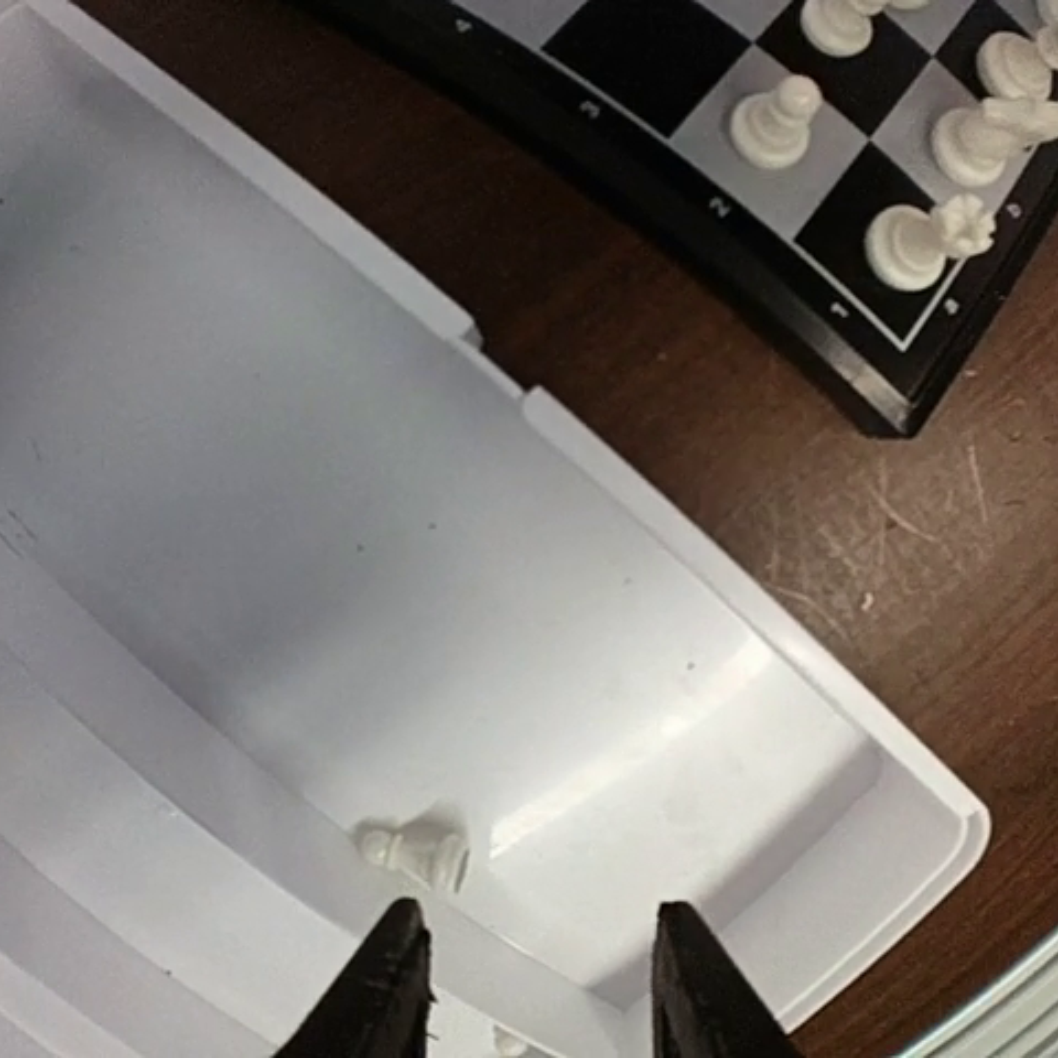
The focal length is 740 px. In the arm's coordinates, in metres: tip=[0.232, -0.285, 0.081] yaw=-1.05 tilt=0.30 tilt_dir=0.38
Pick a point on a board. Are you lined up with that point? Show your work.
Board: at (627, 87)
Going straight down, the gripper lands at: (530, 749)
Gap right in the image ≈ 0.019 m
Gap up in the image ≈ 0.139 m
Image right, in the arm's axes = (cos(yaw), sin(yaw)) = (cos(-1.05), sin(-1.05)) = (0.498, -0.867)
Image up, in the arm's axes = (-sin(yaw), cos(yaw)) = (0.867, 0.498)
Move = gap right · image right + gap up · image up = 0.019 · (0.498, -0.867) + 0.139 · (0.867, 0.498) = (0.130, 0.053) m
New position = tip + move = (0.232, -0.285) + (0.130, 0.053) = (0.362, -0.232) m
Length of the move = √(0.130² + 0.053²) = 0.140 m
Lined up (within 0.02 m)? 0.140 ≥ 0.02, so no
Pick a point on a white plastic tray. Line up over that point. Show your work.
White plastic tray: at (210, 571)
Going straight down, the gripper lands at: (530, 749)
Gap right in the image ≈ -0.070 m
Gap up in the image ≈ 0.041 m
Image right, in the arm's axes = (cos(yaw), sin(yaw)) = (cos(-1.05), sin(-1.05)) = (0.498, -0.867)
Image up, in the arm's axes = (-sin(yaw), cos(yaw)) = (0.867, 0.498)
Move = gap right · image right + gap up · image up = -0.070 · (0.498, -0.867) + 0.041 · (0.867, 0.498) = (0.001, 0.081) m
New position = tip + move = (0.232, -0.285) + (0.001, 0.081) = (0.233, -0.204) m
Length of the move = √(0.001² + 0.081²) = 0.081 m
Lined up already (within 0.02 m)? 0.081 ≥ 0.02, so no
